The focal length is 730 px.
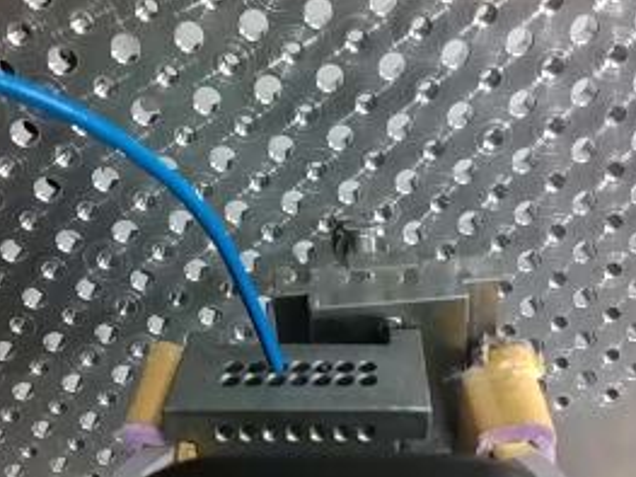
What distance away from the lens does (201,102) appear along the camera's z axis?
235 mm

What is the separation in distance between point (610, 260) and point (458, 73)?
0.093 meters

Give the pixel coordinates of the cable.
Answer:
[117,136]

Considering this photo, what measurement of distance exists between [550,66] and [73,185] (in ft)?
0.525

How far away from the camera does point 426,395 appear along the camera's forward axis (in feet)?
0.359

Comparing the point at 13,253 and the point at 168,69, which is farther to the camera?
the point at 13,253

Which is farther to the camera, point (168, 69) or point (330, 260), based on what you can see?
point (330, 260)

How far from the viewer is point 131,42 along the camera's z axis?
22.6 centimetres

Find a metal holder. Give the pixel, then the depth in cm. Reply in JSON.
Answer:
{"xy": [361, 282], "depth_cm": 13.1}

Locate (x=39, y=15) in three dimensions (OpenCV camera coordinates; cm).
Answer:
(-8.3, -6.6, 22.1)

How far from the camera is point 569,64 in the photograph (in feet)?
0.761

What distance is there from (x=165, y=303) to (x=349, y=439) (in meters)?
0.171

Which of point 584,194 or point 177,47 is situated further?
point 584,194

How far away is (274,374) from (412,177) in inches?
5.71

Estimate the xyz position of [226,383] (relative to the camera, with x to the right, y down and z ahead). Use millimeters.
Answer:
(-15, 23, 116)

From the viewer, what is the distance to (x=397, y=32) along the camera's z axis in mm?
226

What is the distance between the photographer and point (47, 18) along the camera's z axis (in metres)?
0.222

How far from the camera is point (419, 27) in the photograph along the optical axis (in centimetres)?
22.6

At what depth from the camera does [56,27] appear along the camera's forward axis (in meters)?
0.223

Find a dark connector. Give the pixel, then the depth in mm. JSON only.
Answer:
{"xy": [293, 395], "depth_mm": 111}
